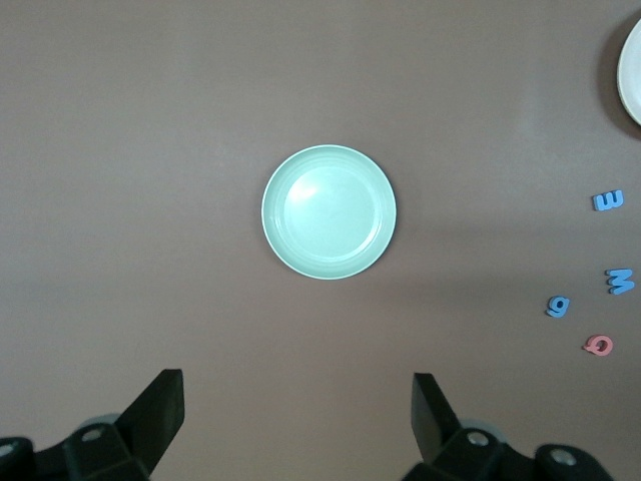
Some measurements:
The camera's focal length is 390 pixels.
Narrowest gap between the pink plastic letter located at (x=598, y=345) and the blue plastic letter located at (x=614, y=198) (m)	0.19
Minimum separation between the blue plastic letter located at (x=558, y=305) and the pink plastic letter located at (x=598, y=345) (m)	0.06
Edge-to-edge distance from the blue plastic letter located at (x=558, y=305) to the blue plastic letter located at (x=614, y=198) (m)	0.14
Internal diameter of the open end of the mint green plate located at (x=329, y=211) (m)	0.19
